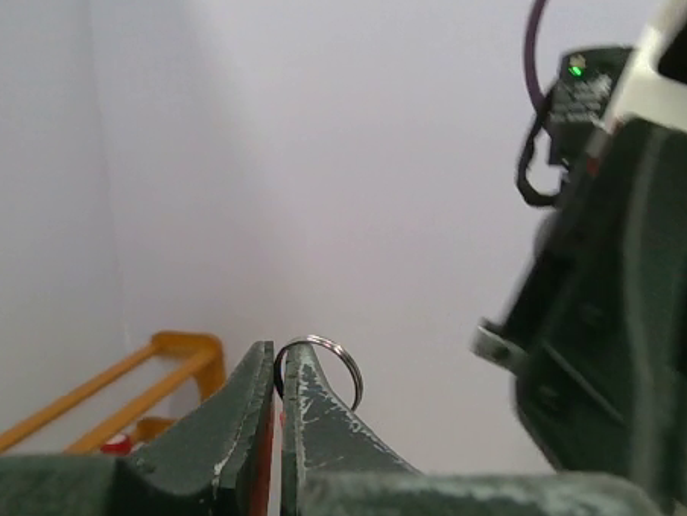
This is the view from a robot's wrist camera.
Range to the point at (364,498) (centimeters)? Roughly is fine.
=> The depth is 3cm.
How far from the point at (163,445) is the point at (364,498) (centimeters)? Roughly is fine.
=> About 6cm, straight-line.
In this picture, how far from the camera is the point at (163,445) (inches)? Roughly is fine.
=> That's 3in.
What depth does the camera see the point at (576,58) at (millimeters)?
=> The depth is 266mm.
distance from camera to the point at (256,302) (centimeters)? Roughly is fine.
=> It's 84cm away.
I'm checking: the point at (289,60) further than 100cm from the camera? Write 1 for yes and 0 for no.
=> 0
